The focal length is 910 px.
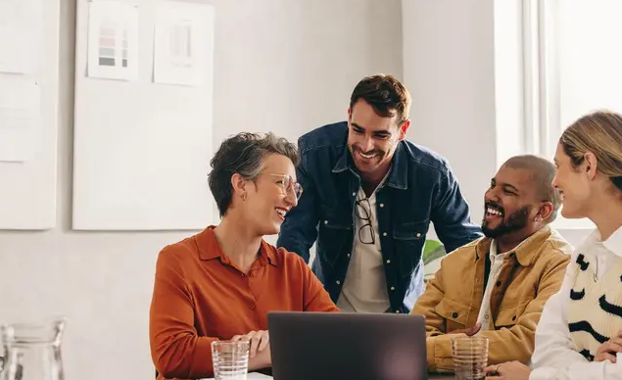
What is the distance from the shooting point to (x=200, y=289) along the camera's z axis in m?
2.30

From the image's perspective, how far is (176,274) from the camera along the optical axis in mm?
2267

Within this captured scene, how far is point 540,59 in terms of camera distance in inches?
168

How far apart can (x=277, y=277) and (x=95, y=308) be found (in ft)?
4.69

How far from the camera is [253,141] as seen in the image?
97.7 inches

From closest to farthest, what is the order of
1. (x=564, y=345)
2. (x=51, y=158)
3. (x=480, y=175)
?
(x=564, y=345), (x=51, y=158), (x=480, y=175)

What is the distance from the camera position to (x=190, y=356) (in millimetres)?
2151

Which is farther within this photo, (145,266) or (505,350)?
(145,266)

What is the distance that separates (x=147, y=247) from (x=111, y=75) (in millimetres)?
716

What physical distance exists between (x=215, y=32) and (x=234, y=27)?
0.32ft

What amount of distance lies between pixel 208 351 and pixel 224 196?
1.62 feet

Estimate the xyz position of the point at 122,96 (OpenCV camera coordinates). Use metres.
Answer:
(-0.77, -0.38, 3.71)

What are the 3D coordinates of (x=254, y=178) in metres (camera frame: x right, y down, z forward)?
(-0.15, -0.03, 2.46)

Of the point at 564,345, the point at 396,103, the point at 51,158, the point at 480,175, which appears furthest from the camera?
the point at 480,175

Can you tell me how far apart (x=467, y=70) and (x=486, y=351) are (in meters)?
2.59

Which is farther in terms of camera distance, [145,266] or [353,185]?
[145,266]

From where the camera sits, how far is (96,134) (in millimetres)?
3632

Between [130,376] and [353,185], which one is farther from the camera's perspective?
[130,376]

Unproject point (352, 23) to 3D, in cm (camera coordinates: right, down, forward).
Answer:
(20, -81, 440)

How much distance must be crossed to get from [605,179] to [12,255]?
2.31m

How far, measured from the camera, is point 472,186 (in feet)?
13.7

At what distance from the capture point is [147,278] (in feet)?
12.3

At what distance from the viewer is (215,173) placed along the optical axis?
8.20ft
